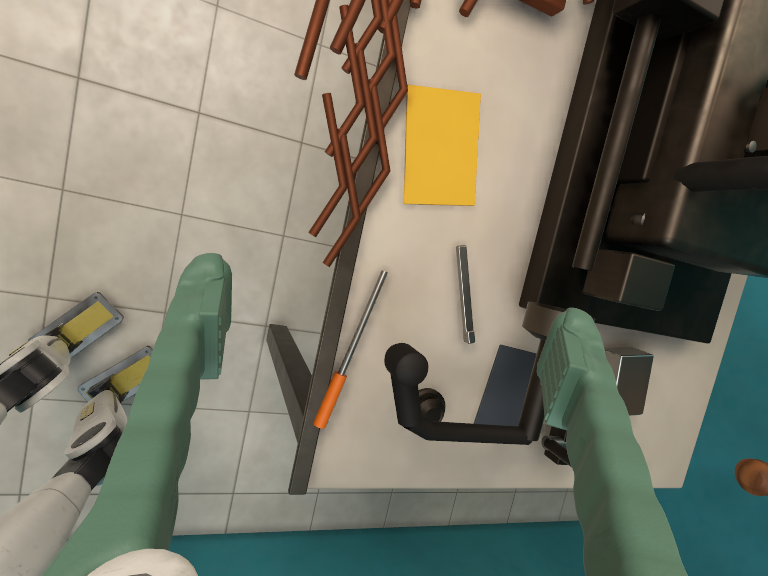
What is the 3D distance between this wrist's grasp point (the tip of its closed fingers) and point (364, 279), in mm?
527

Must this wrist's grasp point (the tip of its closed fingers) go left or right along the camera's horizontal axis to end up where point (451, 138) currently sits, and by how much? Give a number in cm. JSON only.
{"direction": "right", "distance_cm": 10.6}

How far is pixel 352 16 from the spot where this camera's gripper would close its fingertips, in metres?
0.580

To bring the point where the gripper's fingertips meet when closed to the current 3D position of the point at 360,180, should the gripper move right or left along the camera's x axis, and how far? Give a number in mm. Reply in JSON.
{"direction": "left", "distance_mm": 38}

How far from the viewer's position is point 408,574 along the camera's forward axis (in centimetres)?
151.6

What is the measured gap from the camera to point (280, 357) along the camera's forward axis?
3.728 feet

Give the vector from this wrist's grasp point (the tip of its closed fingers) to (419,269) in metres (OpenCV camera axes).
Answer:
(0.056, -0.042, 0.554)

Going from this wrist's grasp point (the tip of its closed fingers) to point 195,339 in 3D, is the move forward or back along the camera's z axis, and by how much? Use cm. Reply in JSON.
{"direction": "back", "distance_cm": 5.3}

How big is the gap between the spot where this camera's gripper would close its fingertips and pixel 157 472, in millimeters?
107

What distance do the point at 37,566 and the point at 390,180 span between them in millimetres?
775

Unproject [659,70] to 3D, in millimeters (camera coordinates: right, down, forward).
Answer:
(448, -354, 711)

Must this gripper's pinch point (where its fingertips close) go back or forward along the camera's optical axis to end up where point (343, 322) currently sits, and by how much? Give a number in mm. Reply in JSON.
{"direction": "forward", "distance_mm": 526}

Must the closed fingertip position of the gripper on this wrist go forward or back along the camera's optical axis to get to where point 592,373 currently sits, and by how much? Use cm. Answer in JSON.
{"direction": "back", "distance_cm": 3.9}

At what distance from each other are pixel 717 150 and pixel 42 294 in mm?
1576

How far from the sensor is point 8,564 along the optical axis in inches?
23.94

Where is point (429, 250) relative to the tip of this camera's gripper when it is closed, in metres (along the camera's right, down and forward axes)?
(0.073, -0.074, 0.555)

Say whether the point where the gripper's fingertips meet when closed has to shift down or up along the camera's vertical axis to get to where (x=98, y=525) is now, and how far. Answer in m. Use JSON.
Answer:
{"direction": "down", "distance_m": 0.027}

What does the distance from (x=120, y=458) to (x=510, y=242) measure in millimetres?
760

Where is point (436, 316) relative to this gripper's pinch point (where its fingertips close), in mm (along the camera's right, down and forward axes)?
(88, 38, 581)

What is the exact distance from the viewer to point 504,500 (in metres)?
1.925
